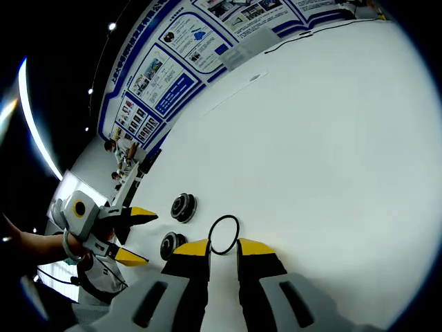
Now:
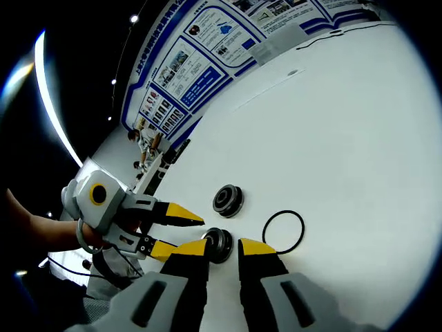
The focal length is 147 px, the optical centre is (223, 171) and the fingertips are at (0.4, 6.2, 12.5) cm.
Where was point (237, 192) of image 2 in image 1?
[189, 199]
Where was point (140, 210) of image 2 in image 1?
[112, 217]
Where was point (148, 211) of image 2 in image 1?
[118, 216]
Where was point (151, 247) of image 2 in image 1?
[115, 252]
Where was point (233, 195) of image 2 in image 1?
[186, 202]
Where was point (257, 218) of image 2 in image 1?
[207, 222]
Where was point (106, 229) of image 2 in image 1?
[86, 236]
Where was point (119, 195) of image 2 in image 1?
[95, 209]
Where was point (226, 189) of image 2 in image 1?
[180, 198]
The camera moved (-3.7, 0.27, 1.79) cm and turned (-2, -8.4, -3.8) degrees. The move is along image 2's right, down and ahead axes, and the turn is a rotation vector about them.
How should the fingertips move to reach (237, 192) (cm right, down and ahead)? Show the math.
In image 1: (189, 199)
Lens distortion: too large to triangulate
Depth by eye ≈ 18.4 cm
Right of the camera = (x - centre x) × depth / focal length = (237 - 223) × 18.4 / 147 = 1.8 cm
Down from the camera = (y - centre y) × depth / focal length = (192 - 171) × 18.4 / 147 = 2.6 cm
Offset = (right, down, depth) - fingertips = (1.8, 2.6, 18.4) - (0.4, 6.2, 12.5) = (1.4, -3.6, 5.9) cm
If I closed now, would that point be between the fingertips? no
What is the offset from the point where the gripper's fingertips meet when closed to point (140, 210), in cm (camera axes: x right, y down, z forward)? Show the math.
In image 1: (112, 217)
Lens distortion: too large to triangulate
Depth by eye ≈ 16.7 cm
Right of the camera ≈ -11.0 cm
Down from the camera ≈ 5.2 cm
Offset = (right, down, depth) - fingertips = (-11.0, 5.2, 16.7) - (0.4, 6.2, 12.5) = (-11.4, -1.0, 4.2) cm
If I closed now, would that point be between the fingertips? no
